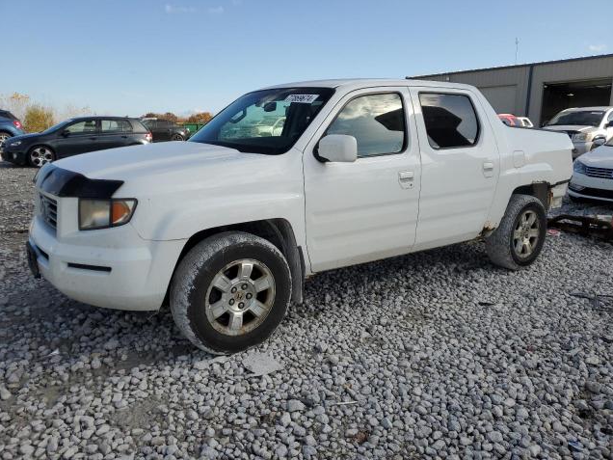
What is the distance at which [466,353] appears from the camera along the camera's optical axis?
340 centimetres

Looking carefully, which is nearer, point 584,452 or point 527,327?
point 584,452

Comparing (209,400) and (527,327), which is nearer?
(209,400)

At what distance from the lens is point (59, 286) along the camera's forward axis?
305 cm

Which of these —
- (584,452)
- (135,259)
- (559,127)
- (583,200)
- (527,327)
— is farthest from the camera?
(559,127)

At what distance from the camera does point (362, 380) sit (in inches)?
120

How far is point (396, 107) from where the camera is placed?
3978mm

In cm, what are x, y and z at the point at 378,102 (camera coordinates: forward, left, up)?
(391, -56, 99)

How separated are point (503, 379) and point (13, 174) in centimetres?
1297

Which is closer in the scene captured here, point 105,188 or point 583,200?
point 105,188

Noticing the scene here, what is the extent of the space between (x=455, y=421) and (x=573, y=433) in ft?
1.93

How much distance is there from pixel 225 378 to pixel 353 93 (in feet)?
7.31

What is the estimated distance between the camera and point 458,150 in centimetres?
425

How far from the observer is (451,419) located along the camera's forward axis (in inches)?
105

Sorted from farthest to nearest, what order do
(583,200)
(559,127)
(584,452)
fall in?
(559,127)
(583,200)
(584,452)

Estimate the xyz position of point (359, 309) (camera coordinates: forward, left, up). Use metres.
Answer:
(4.14, -0.43, -0.65)

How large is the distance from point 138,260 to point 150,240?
135 millimetres

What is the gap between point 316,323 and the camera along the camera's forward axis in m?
3.85

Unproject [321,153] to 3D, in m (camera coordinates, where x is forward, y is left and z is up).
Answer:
(3.36, -0.10, 0.51)

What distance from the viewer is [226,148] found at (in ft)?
12.0

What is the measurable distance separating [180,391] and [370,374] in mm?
1147

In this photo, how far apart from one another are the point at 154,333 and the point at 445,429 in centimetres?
208

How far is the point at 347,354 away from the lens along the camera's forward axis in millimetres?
3376
